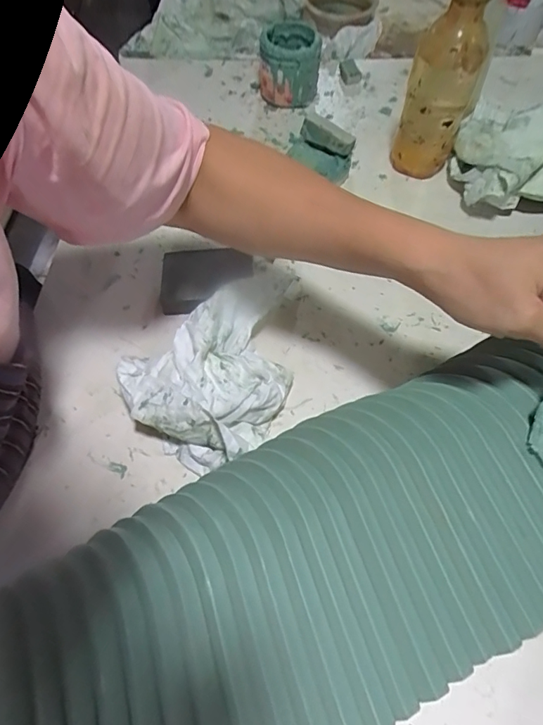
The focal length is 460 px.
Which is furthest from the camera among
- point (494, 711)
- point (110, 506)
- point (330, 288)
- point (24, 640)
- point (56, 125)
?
point (330, 288)

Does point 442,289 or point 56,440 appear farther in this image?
point 56,440

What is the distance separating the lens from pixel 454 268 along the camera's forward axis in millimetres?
266

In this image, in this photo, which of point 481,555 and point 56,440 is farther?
point 56,440

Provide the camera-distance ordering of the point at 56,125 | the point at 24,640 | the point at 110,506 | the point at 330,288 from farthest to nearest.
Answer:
1. the point at 330,288
2. the point at 110,506
3. the point at 24,640
4. the point at 56,125

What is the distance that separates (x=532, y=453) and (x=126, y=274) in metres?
0.443

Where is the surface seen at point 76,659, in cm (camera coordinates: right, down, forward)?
(-10.9, 16.6, 25.6)

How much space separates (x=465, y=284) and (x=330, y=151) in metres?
0.387

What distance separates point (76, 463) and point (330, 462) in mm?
254

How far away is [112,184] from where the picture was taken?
0.283 meters

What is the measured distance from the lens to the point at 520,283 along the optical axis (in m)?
0.243

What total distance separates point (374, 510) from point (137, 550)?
5.92 inches

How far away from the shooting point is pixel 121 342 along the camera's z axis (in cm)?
48.5

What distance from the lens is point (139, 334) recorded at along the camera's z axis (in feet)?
1.607

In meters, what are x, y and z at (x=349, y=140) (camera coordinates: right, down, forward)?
(0.097, -0.277, 0.573)

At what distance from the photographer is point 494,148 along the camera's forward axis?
0.492 meters

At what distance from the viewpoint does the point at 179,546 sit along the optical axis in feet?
0.929

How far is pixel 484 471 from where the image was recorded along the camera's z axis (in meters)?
0.288

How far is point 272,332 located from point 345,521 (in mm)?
243

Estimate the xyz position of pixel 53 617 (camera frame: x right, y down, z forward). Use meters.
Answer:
(-0.131, 0.153, 0.274)

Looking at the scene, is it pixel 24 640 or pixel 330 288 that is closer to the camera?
pixel 24 640

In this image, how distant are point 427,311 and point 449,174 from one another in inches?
8.26

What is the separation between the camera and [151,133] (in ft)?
0.948
